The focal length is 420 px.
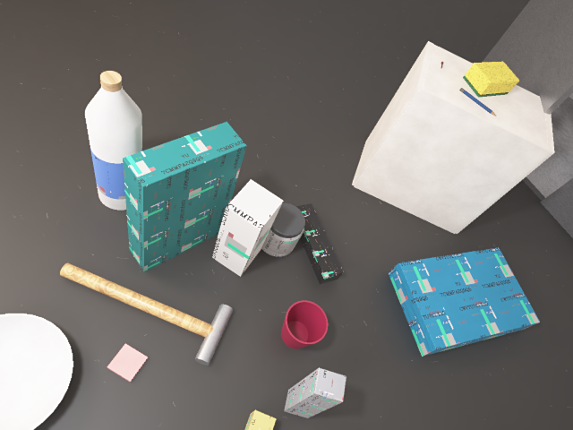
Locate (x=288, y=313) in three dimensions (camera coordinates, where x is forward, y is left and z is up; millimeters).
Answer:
(786, -5, -184)

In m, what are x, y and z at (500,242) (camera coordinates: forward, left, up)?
(1.133, -0.592, -0.075)

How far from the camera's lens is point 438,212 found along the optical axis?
3.490ft

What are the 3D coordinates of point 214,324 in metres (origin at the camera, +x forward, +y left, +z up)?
(0.781, 0.133, -0.204)

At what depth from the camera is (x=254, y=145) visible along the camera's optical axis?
3.539 ft

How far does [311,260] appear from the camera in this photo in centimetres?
93.0

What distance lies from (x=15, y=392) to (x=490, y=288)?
0.951 meters

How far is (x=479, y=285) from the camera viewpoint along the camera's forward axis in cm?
95.9

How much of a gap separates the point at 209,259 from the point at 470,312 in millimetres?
582

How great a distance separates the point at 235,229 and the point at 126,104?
274 mm

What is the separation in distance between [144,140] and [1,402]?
0.584m

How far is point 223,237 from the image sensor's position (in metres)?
0.799

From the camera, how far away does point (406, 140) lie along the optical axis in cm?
92.8

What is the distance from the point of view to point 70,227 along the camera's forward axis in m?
0.833

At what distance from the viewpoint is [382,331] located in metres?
0.893

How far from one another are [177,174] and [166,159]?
1.10 inches

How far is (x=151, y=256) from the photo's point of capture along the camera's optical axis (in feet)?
2.585
